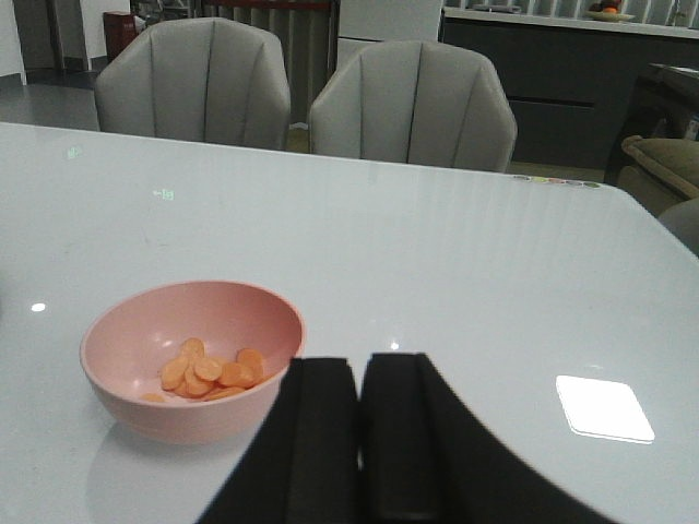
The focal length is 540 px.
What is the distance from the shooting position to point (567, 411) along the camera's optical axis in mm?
387

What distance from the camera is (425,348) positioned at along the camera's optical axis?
1.446 ft

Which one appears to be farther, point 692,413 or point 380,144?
point 380,144

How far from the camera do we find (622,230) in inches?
27.87

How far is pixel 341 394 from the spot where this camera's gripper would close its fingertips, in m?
0.023

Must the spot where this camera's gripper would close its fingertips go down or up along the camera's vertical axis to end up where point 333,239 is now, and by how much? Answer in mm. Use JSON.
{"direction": "up", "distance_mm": 43}

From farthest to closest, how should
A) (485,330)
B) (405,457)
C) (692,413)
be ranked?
(485,330), (692,413), (405,457)

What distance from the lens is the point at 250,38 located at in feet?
4.399

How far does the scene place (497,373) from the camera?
16.47 inches

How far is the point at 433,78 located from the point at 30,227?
969 millimetres

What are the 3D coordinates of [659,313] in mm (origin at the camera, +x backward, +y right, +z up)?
(-522, 301, -62)

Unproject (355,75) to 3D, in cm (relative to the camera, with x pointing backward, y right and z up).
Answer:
(-127.4, 2.1, 40.9)

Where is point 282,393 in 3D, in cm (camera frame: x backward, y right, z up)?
(-9.7, -1.2, -2.6)

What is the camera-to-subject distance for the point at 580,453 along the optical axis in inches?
13.80

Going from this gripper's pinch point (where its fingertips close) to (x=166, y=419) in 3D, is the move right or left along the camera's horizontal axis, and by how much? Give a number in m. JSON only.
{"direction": "left", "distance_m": 0.097}

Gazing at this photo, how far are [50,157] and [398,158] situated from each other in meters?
0.783

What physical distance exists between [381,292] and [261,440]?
1.432ft

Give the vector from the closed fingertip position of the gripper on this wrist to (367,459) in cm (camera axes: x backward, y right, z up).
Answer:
(3.6, 0.0, 0.1)

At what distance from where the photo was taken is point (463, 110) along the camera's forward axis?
1.256 m

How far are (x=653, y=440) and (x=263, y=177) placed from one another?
0.591 m

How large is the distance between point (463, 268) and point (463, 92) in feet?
2.606

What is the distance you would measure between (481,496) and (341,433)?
0.93 inches

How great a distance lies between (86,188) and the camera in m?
0.704

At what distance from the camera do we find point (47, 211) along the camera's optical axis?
2.071 feet

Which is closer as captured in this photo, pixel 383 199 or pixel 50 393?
pixel 50 393

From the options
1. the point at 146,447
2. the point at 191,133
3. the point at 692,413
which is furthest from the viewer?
the point at 191,133
